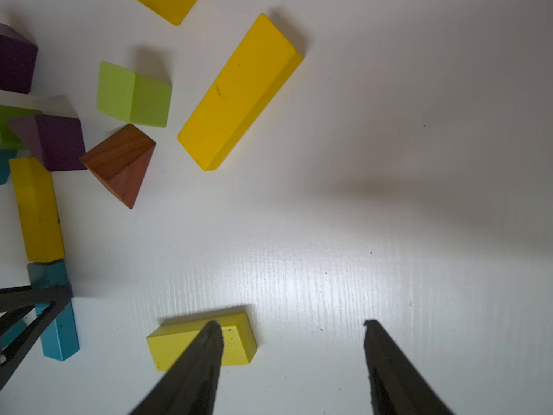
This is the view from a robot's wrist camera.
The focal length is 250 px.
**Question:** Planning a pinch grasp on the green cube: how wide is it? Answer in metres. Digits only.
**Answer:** 0.029

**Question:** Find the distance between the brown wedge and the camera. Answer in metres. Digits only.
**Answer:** 0.175

